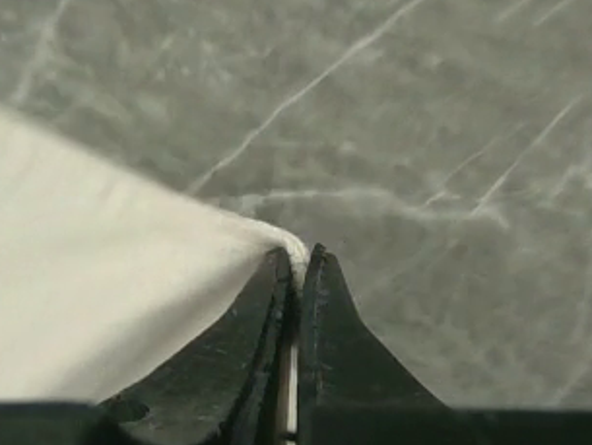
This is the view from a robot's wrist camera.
I'm trying to tell which is farther from the camera, the spot at pixel (554, 175) or the spot at pixel (96, 292). Seen from the camera, of the spot at pixel (554, 175) and the spot at pixel (96, 292) the further one is the spot at pixel (554, 175).
need distance the spot at pixel (554, 175) to the spot at pixel (30, 92) Straight-line distance, the spot at pixel (554, 175) to the spot at pixel (30, 92): 0.306 m.
If you measured from the camera, would the spot at pixel (569, 300) or the spot at pixel (80, 228) be closer? Of the spot at pixel (569, 300) and the spot at pixel (80, 228), the one in front from the camera's view is the spot at pixel (80, 228).
Depth estimate for the spot at pixel (30, 92), please. The depth of the spot at pixel (30, 92) is 0.428 m.
